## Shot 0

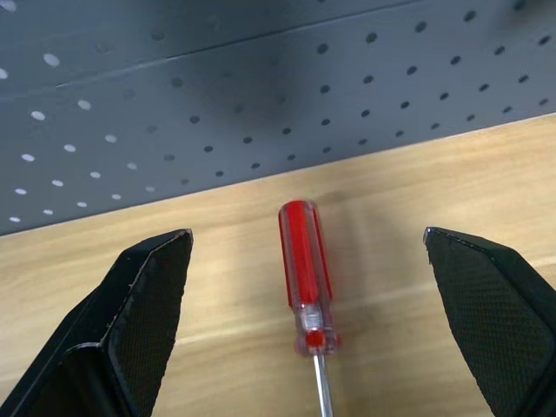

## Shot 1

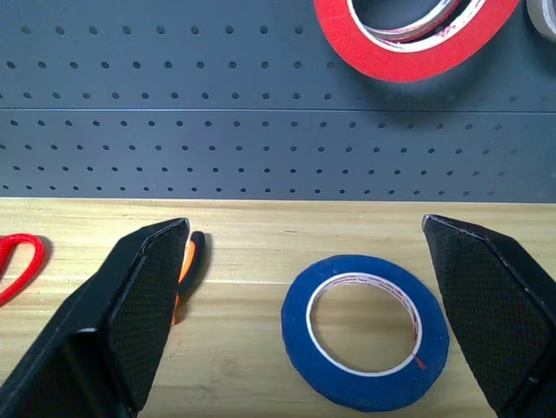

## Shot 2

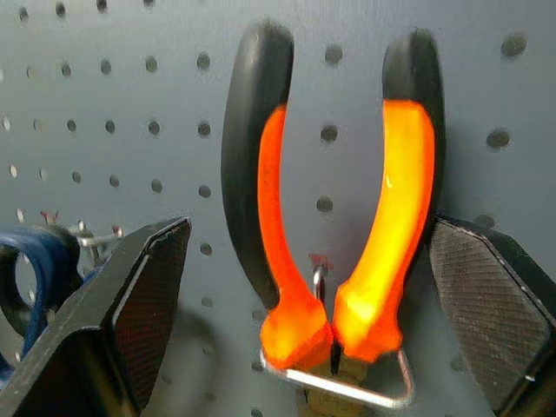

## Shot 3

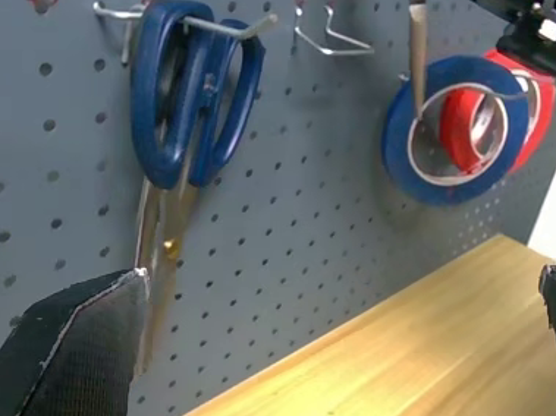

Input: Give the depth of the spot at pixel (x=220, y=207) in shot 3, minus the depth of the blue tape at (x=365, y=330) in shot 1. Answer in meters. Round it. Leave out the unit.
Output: 0.12
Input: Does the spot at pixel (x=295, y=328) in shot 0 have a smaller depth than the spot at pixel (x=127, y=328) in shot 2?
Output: nope
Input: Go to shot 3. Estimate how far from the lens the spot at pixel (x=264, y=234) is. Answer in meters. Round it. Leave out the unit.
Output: 0.41
